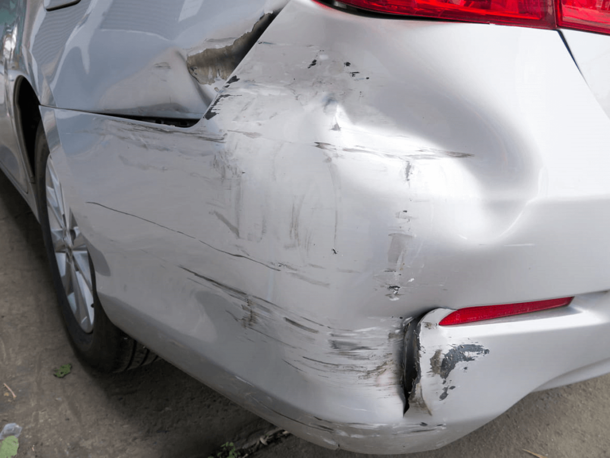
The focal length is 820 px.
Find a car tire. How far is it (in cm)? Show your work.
Pixel: (79, 279)
Endpoints: (39, 125), (114, 370)
Apparent size = sqrt((114 - 39)^2 + (370 - 125)^2) = 256 px
Actual size: about 61.2 cm
Depth = focal length * actual size / apparent size = 820 * 61.2 / 256 = 196.0 cm
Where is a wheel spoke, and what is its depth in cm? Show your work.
Pixel: (72, 290)
Endpoints: (69, 262), (77, 322)
Apparent size = sqrt((77 - 69)^2 + (322 - 262)^2) = 61 px
Actual size: about 14.9 cm
Depth = focal length * actual size / apparent size = 820 * 14.9 / 61 = 200.3 cm
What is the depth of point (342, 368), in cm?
134.7
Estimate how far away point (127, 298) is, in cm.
161.8
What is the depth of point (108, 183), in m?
1.56
